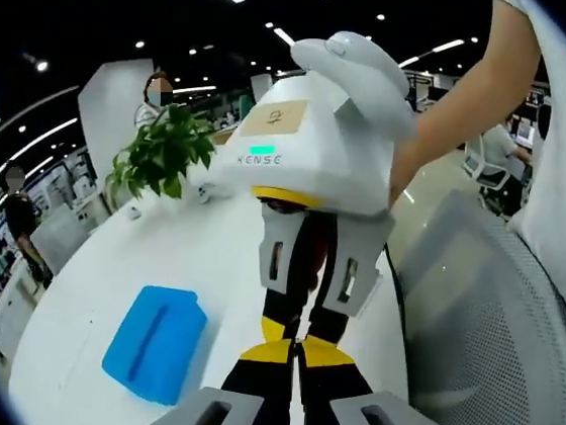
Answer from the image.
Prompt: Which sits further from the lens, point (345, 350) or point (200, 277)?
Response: point (200, 277)

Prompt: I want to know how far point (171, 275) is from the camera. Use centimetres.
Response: 38.3

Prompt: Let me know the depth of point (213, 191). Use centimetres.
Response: 66.1

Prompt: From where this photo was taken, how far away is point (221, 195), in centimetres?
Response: 67.8

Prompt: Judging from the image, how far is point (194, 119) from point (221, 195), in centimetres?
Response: 26.9

